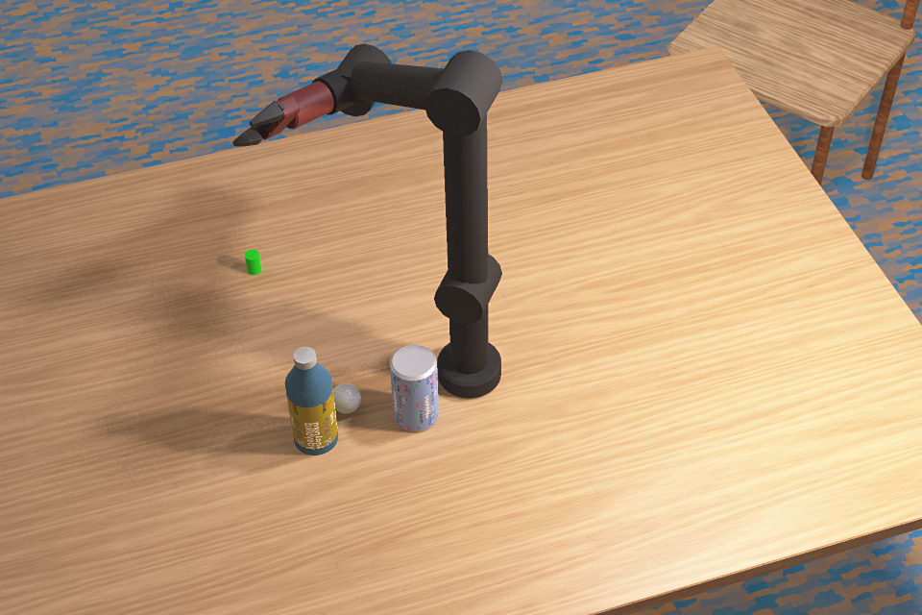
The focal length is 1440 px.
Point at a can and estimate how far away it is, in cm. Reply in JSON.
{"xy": [414, 387], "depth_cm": 199.1}
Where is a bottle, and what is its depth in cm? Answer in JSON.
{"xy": [311, 404], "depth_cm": 195.7}
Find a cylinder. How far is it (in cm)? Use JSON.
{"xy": [253, 261], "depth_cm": 226.3}
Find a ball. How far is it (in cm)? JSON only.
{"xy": [346, 398], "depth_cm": 206.1}
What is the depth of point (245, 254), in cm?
226.8
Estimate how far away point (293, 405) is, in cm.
197.1
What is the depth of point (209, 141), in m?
3.74
